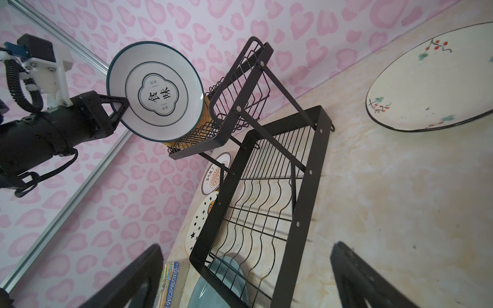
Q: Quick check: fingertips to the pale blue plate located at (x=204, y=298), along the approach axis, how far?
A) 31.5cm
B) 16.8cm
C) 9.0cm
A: B
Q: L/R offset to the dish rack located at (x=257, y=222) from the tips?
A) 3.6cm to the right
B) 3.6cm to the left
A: A
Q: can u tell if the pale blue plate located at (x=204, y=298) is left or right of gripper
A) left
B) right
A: A
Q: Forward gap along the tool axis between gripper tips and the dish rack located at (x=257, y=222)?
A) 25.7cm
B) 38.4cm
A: A
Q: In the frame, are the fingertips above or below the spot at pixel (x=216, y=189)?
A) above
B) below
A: B
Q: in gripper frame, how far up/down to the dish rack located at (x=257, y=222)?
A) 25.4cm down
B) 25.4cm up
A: A
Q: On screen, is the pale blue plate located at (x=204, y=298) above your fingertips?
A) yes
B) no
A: B
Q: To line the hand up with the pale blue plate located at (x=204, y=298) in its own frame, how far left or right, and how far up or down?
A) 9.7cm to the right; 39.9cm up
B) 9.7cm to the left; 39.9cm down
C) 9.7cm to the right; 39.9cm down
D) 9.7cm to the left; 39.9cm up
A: B
